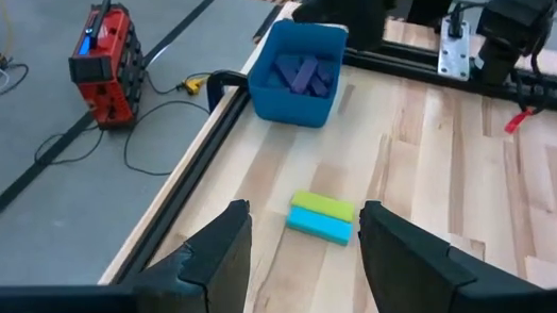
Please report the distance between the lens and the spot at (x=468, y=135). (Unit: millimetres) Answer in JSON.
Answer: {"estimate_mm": 520}
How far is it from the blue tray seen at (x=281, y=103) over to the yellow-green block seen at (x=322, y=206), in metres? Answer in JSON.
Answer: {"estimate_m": 0.162}
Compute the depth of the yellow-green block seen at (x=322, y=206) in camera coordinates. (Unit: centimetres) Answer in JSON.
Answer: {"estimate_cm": 42.4}
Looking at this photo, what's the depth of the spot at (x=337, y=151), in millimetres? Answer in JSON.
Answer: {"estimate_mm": 497}
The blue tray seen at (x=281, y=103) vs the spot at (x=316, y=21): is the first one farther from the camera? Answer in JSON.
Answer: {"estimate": true}
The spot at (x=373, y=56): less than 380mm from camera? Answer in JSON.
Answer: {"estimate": false}
